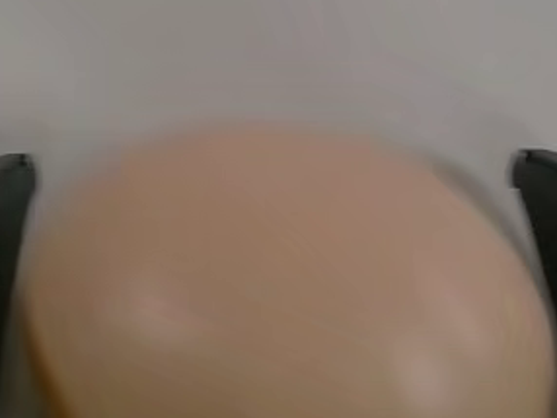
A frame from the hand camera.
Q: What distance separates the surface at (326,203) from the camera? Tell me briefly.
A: Seen from the camera, the surface at (326,203) lies at a depth of 8 cm.
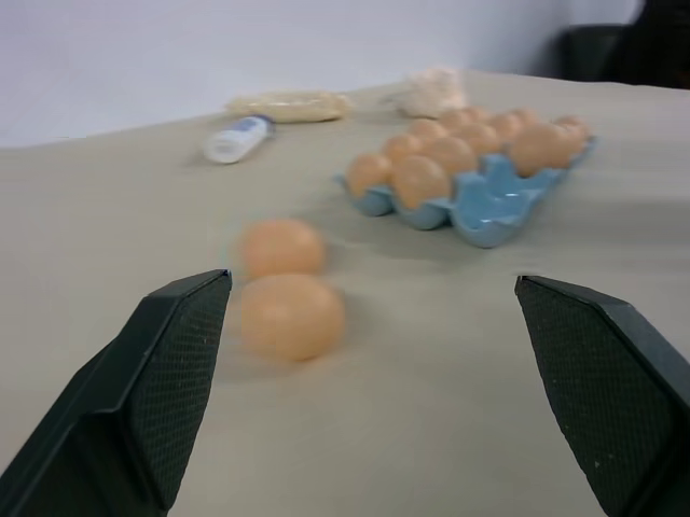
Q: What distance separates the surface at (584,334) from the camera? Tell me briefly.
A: Seen from the camera, the surface at (584,334) lies at a depth of 8 cm.
